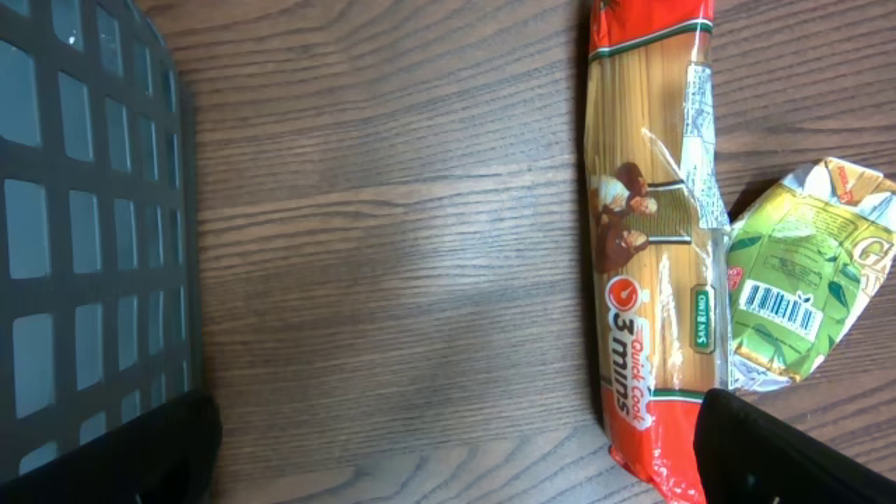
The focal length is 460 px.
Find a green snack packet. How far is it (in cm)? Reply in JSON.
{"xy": [809, 251], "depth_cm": 23.4}
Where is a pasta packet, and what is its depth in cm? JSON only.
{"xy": [658, 212], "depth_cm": 22.3}
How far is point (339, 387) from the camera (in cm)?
26.6
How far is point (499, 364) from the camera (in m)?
0.271
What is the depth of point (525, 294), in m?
0.271
